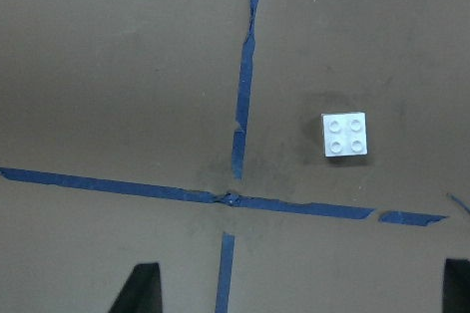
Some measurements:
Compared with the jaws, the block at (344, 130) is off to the right.
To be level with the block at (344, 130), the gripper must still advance 19 centimeters.
